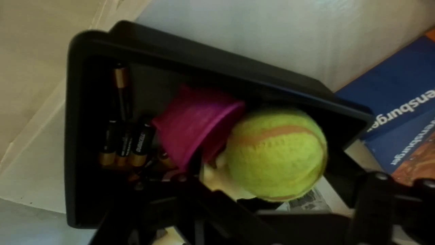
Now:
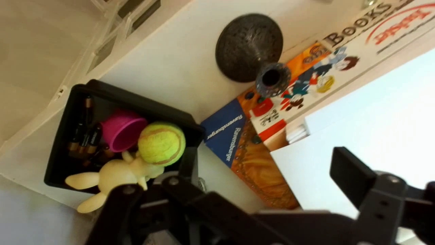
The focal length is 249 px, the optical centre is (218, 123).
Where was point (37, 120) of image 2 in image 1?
[41, 115]
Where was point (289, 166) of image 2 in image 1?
out of view
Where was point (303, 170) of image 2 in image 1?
out of view
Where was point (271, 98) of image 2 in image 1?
out of view
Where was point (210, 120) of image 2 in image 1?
[360, 89]
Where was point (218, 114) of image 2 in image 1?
[378, 74]
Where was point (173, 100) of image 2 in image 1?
[289, 53]
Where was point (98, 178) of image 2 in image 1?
hidden
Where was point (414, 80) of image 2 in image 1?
out of view
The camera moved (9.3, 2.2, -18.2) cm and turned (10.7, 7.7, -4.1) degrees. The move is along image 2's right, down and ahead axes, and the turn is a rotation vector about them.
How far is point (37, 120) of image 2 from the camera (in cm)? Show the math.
Match in image 1: (41, 115)
Lens distortion: small
With the camera's turn undone = (41, 115) rotated by (-10.7, -7.7, 4.1) degrees = (-17, 148)
Shift in x = -17 − 37 = -54 px
Pixels from centre = -17 − 218 = -235 px
Depth = (focal length × move right − pixels from centre × move ahead) ÷ shift = (249 × 9.3 − (-235) × (-18.2)) ÷ (-54) = (2315.7 − 4277) ÷ (-54) = -1961.3 ÷ (-54) = 36.3 cm
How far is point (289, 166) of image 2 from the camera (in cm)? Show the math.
Match in image 1: out of view, so can't triangulate
Estimated depth ≈ 31.4 cm
